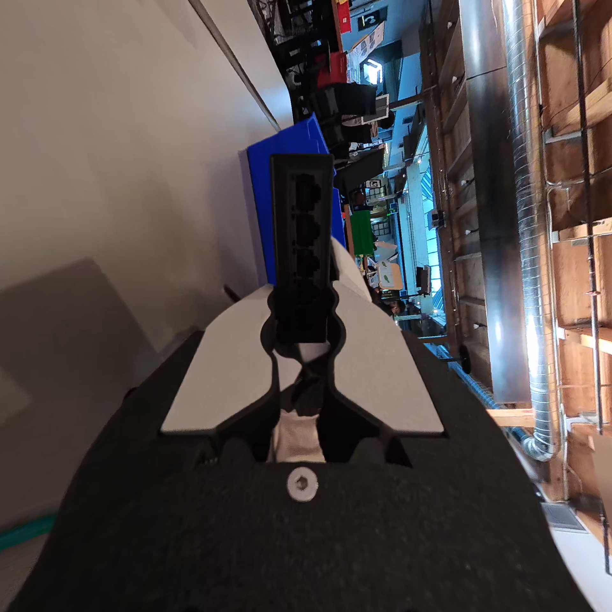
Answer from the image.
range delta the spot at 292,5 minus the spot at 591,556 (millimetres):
940
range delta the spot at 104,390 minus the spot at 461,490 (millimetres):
91
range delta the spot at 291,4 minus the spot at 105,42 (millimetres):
3524
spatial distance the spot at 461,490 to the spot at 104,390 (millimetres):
170
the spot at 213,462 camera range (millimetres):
64
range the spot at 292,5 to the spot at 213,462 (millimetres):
5699
